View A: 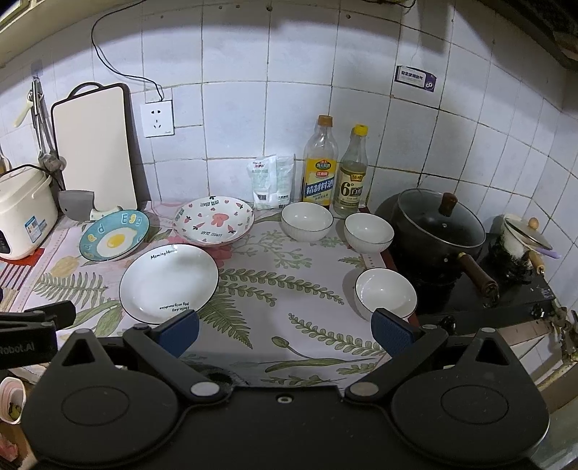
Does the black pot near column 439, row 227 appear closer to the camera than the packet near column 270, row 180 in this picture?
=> Yes
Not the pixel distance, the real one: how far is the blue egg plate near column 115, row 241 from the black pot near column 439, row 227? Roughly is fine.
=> The 3D distance between the blue egg plate near column 115, row 241 and the black pot near column 439, row 227 comes to 78 cm.
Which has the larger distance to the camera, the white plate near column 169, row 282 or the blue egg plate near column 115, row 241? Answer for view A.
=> In terms of distance to the camera, between the white plate near column 169, row 282 and the blue egg plate near column 115, row 241 the larger belongs to the blue egg plate.
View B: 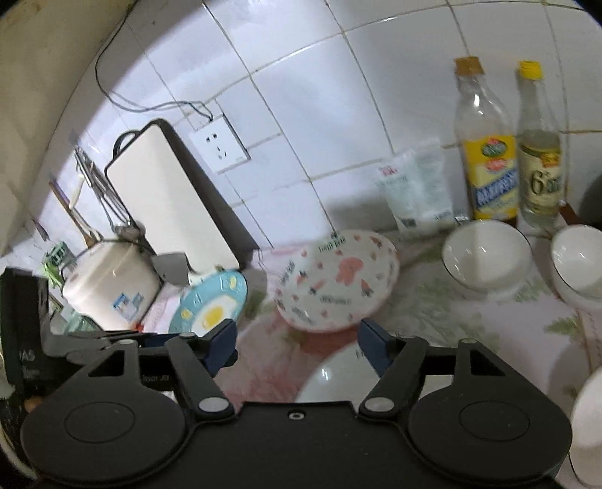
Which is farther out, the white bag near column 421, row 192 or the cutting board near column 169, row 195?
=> Measured from the camera, the farther of the white bag near column 421, row 192 and the cutting board near column 169, row 195 is the cutting board.
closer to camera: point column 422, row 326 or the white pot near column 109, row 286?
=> Checking point column 422, row 326 against the white pot near column 109, row 286, the one with less depth is point column 422, row 326.
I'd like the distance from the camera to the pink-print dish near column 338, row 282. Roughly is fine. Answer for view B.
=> The pink-print dish near column 338, row 282 sits 44 cm from the camera.
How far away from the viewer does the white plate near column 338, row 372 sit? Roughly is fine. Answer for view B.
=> The depth at the white plate near column 338, row 372 is 30 cm.
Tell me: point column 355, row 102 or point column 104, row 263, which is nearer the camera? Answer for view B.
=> Out of point column 355, row 102 and point column 104, row 263, closest to the camera is point column 355, row 102.
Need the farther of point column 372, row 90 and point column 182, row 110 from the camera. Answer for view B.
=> Of the two, point column 372, row 90 and point column 182, row 110, the farther is point column 182, row 110.
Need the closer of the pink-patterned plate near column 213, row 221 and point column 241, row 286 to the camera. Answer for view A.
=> Measured from the camera, the closer of the pink-patterned plate near column 213, row 221 and point column 241, row 286 is point column 241, row 286.
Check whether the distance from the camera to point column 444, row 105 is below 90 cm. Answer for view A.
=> Yes
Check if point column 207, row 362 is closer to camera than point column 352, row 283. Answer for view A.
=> Yes
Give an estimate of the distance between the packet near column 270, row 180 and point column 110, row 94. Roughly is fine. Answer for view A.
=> From the packet near column 270, row 180 to point column 110, row 94 it is 49 cm.
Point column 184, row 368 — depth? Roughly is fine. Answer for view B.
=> From where the picture was taken, point column 184, row 368 is about 7 cm away.
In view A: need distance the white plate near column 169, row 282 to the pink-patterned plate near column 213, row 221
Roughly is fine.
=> Straight-line distance, the white plate near column 169, row 282 to the pink-patterned plate near column 213, row 221: 22 cm.
